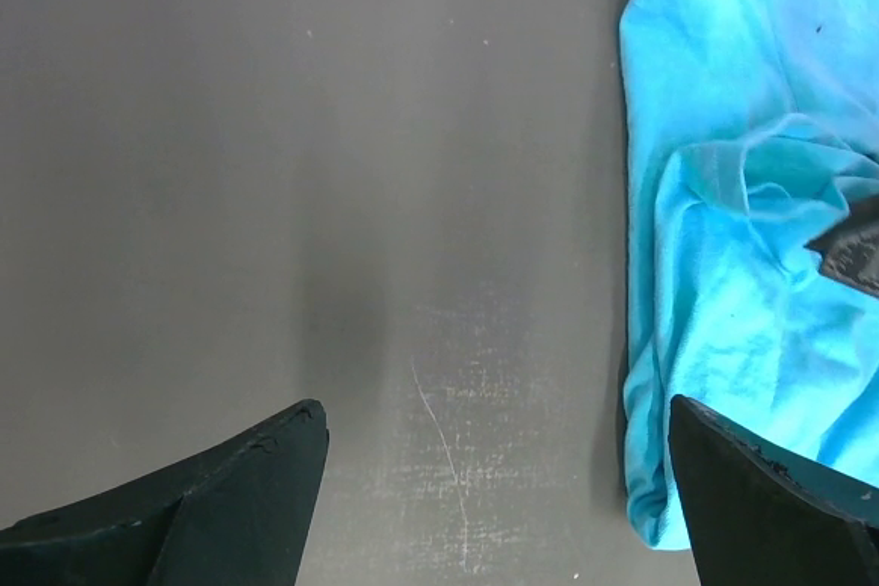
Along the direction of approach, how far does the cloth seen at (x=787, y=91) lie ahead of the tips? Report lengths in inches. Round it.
Around 7 in
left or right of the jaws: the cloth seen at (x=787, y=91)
Right
